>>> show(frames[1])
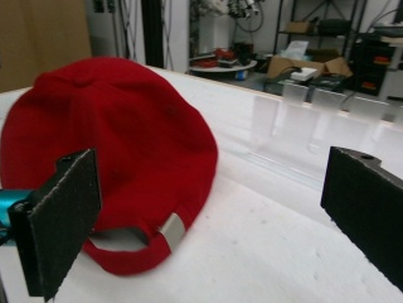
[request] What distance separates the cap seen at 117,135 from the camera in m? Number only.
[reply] 0.196
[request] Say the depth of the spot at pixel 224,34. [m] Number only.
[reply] 3.324
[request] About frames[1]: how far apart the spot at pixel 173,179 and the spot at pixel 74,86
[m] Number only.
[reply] 0.100
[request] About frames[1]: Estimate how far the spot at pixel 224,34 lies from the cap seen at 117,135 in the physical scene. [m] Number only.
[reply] 3.441
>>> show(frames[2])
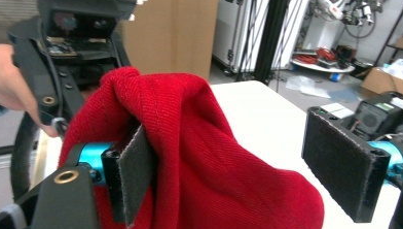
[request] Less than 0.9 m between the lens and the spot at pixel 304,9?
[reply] no
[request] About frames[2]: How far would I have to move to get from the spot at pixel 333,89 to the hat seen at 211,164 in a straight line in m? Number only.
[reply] 2.780
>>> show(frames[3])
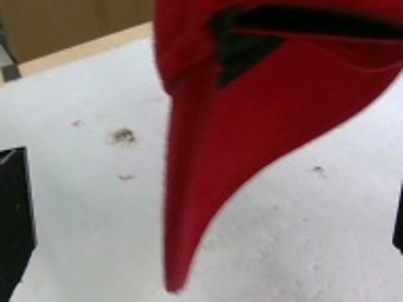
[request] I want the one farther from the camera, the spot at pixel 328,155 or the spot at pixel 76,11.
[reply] spot at pixel 76,11
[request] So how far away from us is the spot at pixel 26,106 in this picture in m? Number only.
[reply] 0.441
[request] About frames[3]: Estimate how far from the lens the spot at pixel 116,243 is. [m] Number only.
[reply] 0.284
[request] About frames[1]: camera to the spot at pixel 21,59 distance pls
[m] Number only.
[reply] 1.628
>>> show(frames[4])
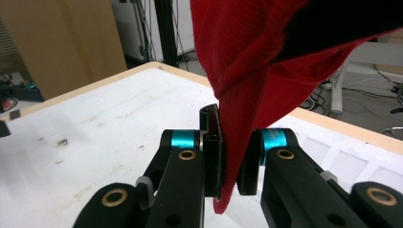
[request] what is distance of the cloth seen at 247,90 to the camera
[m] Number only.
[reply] 0.068
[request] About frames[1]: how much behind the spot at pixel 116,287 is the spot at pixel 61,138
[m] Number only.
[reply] 0.034
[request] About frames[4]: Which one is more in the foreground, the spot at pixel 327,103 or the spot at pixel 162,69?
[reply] spot at pixel 162,69
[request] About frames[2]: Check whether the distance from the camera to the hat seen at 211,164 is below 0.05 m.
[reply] no
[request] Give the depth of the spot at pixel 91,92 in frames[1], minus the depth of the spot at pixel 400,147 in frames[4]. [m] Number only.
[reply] -0.170
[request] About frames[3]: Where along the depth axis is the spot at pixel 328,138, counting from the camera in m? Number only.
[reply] 0.360
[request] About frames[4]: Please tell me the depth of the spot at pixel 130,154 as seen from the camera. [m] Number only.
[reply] 0.355
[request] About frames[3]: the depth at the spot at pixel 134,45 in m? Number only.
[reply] 0.542
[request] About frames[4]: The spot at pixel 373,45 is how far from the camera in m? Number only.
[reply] 1.489
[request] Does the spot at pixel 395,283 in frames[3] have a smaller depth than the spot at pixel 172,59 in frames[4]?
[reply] yes
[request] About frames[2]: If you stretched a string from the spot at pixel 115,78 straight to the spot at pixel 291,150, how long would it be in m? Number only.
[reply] 0.403
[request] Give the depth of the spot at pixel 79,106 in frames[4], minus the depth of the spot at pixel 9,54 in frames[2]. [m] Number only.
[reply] 0.339
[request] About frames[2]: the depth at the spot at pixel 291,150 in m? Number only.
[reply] 0.427
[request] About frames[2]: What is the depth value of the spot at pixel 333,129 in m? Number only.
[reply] 0.081
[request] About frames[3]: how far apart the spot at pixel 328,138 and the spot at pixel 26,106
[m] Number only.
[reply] 0.283
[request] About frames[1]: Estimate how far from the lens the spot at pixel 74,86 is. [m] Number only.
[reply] 0.191
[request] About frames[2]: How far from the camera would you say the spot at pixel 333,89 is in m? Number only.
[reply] 2.443
